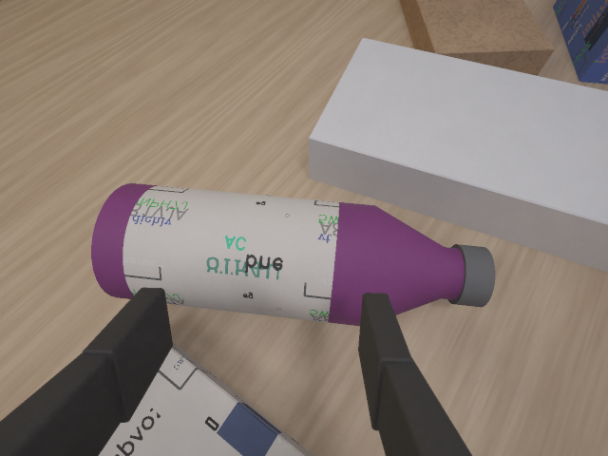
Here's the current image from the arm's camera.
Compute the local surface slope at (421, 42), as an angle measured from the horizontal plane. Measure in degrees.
90
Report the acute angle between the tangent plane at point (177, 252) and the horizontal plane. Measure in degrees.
29
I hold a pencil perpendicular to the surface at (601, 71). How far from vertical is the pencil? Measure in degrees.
90
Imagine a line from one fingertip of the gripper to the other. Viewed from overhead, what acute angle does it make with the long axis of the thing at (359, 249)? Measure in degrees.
5
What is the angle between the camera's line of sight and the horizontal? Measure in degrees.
61
